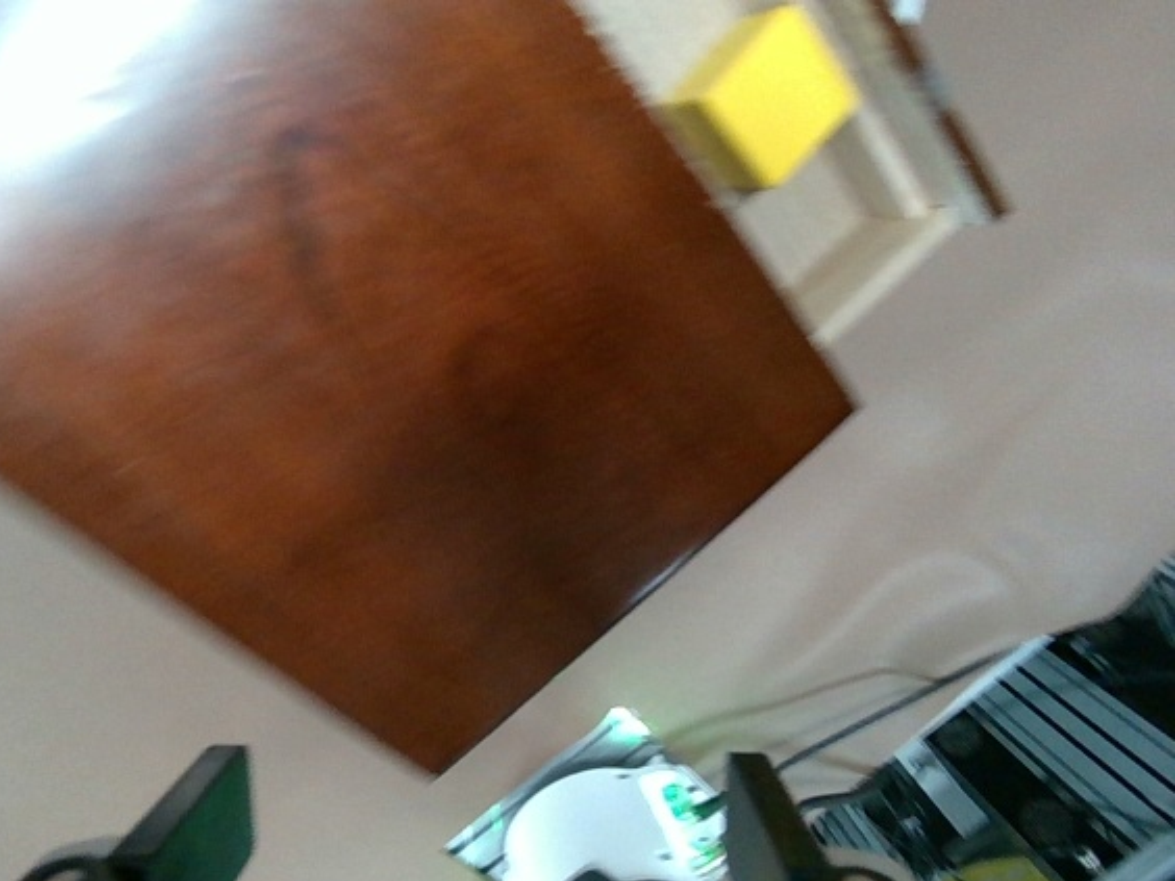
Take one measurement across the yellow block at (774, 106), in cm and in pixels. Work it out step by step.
Physical size ~ 6.2 cm
Edge pixels: (716, 48), (815, 147)
Size in the image = sqrt((815 - 716)**2 + (147 - 48)**2) = 140 px
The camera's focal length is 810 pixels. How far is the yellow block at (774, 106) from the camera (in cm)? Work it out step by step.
Depth = focal length * physical size / size in the image = 810 * 6.2 / 140 = 35.9 cm
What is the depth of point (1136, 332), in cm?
61.4
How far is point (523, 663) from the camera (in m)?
0.366
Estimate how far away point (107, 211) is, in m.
0.254
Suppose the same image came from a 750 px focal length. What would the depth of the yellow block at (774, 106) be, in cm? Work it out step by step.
Depth = focal length * physical size / size in the image = 750 * 6.2 / 140 = 33.2 cm
